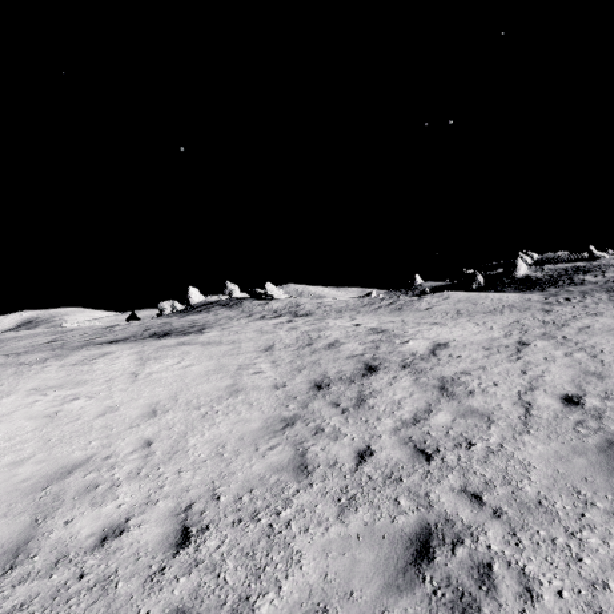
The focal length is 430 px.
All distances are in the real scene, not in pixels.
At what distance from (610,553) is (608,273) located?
55117 millimetres

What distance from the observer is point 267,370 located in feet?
42.4

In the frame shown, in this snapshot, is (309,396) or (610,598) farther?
(309,396)

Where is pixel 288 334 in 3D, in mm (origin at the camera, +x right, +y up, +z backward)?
(-817, -1198, -18939)

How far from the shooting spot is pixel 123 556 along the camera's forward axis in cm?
577

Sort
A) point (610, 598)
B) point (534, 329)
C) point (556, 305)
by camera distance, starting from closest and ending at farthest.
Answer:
point (610, 598) < point (534, 329) < point (556, 305)

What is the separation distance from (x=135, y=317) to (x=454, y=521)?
76.5m

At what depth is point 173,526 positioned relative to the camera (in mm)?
6254

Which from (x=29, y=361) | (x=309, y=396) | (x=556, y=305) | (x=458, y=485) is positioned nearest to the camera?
(x=458, y=485)

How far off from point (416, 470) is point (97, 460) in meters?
5.57

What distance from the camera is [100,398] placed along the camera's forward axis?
420 inches

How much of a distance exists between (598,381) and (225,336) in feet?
42.5

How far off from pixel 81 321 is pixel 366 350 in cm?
2872

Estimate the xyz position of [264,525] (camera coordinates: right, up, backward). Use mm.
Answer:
(-584, -2982, -6156)

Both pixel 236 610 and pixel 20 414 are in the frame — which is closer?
pixel 236 610

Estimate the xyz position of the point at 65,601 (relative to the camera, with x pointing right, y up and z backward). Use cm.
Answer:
(-271, -329, -513)

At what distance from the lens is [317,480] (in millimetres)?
7137

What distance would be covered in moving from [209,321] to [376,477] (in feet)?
78.2

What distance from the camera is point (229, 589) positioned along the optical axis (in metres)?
5.14

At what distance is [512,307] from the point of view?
2615cm

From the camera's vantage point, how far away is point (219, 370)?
1271 cm

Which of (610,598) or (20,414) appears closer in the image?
(610,598)

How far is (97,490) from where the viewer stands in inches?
280
